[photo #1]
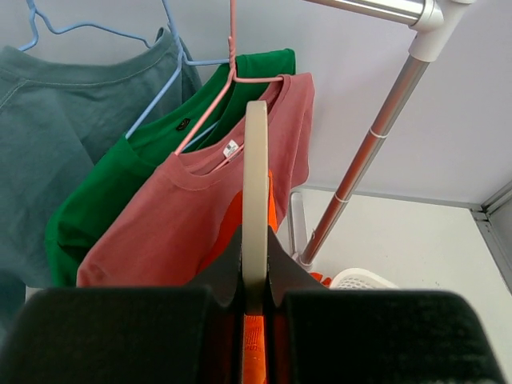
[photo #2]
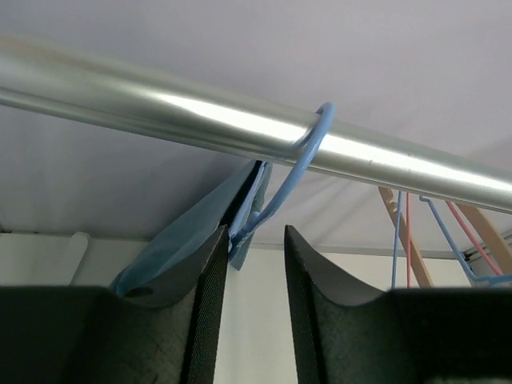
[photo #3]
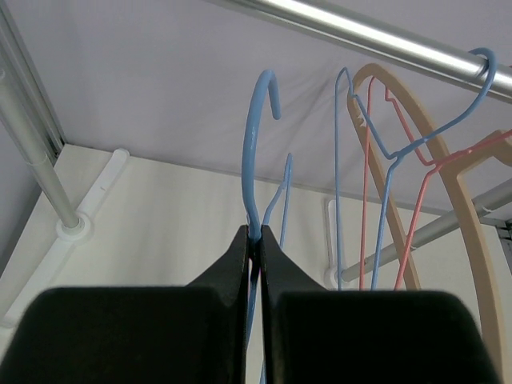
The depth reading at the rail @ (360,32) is 0.18 m.
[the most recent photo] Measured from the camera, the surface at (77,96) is 0.55 m away.
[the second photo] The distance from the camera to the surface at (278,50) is 0.32 m.
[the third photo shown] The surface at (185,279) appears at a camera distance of 0.59 m.
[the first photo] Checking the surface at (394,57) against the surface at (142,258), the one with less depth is the surface at (142,258).
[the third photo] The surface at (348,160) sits 0.66 m from the camera.
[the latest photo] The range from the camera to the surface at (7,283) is 0.51 m.
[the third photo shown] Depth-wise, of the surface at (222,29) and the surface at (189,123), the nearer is the surface at (222,29).
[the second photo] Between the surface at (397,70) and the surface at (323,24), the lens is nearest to the surface at (323,24).
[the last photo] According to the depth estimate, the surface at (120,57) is 0.48 m from the camera.
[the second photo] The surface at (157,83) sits 0.08 m from the camera.
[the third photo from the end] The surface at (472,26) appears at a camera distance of 0.50 m.
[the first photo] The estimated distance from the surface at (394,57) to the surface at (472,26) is 0.12 m.
